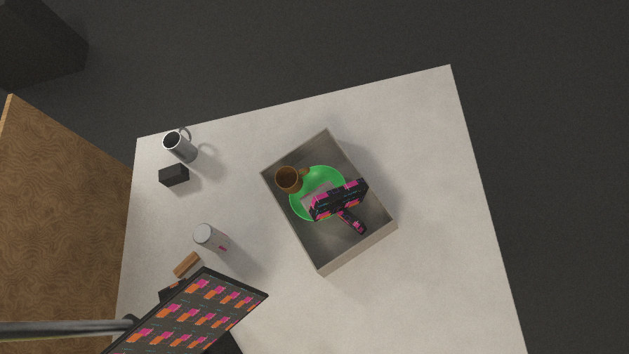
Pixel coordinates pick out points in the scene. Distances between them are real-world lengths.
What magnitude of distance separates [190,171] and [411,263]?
0.83 meters

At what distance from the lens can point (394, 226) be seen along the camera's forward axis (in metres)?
1.21

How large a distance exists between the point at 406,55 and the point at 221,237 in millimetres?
1474

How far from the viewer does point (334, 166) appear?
1377 mm

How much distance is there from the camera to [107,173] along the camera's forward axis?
176.6 centimetres

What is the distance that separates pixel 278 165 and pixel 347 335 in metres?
0.55

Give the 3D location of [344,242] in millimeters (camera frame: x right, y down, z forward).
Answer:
(88, 193, 1266)

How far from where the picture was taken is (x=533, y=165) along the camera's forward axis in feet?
6.07

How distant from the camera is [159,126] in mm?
2567

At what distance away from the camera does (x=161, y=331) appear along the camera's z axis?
3.057 ft

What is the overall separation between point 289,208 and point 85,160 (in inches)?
34.41

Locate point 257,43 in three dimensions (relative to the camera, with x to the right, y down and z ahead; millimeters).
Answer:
(-348, -809, 2613)

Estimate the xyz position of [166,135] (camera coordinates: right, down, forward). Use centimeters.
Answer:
(-51.1, -14.5, 148.7)

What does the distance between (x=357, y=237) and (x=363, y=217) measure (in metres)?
0.06

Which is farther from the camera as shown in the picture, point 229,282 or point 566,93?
point 566,93

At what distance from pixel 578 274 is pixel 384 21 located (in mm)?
1585

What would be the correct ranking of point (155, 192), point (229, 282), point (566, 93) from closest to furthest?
point (229, 282) < point (155, 192) < point (566, 93)

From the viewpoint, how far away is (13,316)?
126.3cm

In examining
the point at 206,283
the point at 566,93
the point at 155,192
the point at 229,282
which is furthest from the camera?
the point at 566,93

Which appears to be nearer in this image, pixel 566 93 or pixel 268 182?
pixel 268 182

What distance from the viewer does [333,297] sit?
1213 millimetres

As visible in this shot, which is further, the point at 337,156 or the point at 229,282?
the point at 337,156

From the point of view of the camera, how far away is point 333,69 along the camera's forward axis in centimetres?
236.7
